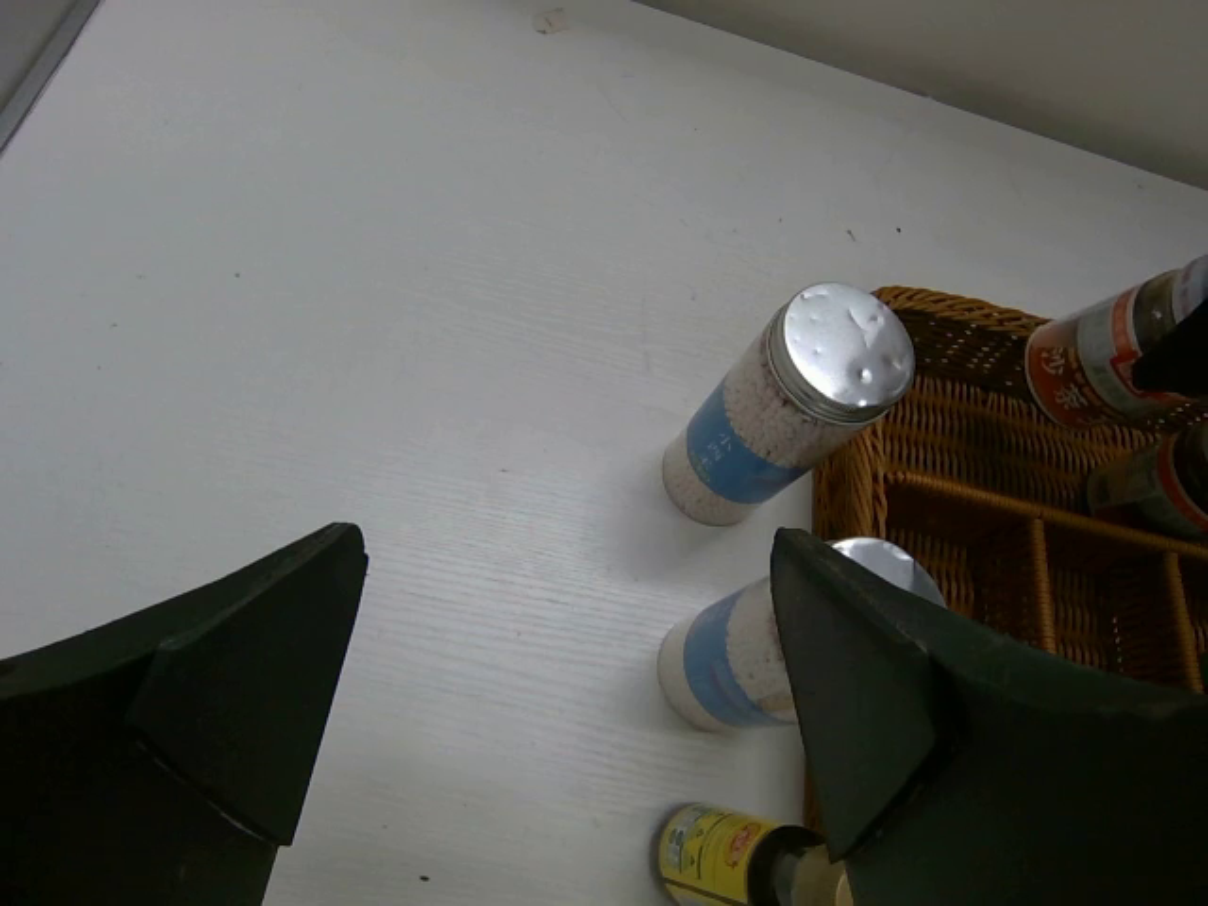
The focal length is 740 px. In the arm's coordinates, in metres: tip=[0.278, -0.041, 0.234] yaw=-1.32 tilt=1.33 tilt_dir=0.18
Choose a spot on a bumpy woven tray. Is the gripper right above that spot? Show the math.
Bumpy woven tray: pixel (1129, 603)
Where the gripper would land: (459, 691)
Error right in the image ≈ 0.367 m
Error up in the image ≈ 0.055 m
Image right, in the arm's axes = (cos(yaw), sin(yaw)) = (cos(-1.32), sin(-1.32)) = (0.248, -0.969)
Image up, in the arm's axes = (-sin(yaw), cos(yaw)) = (0.969, 0.248)
Move = error right · image right + error up · image up = 0.367 · (0.248, -0.969) + 0.055 · (0.969, 0.248) = (0.144, -0.342) m
Target = tip + move = (0.278, -0.041) + (0.144, -0.342) = (0.422, -0.383) m
Distance to move = √(0.144² + (-0.342)²) = 0.371 m
Lined up (within 0.02 m)? 0.371 ≥ 0.02, so no
